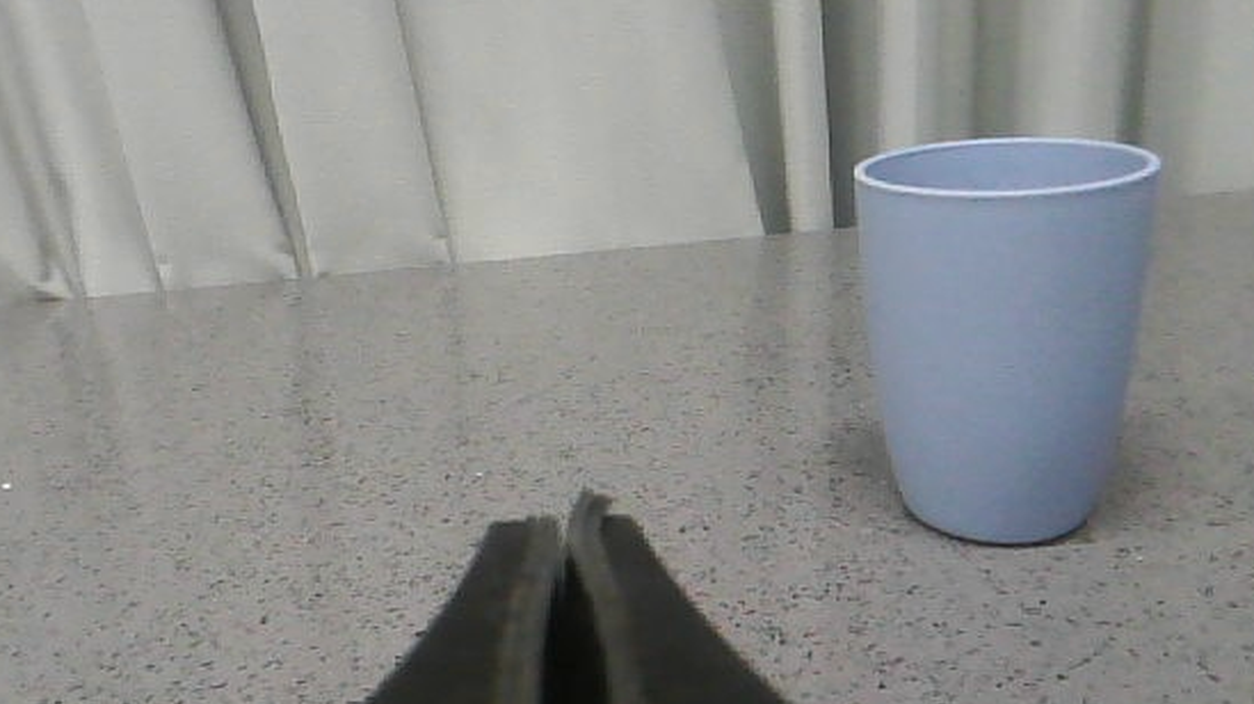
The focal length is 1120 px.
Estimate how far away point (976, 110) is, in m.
0.690
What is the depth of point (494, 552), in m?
0.109
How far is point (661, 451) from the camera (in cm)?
40.9
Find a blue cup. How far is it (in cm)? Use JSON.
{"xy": [1008, 339], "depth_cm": 29.3}
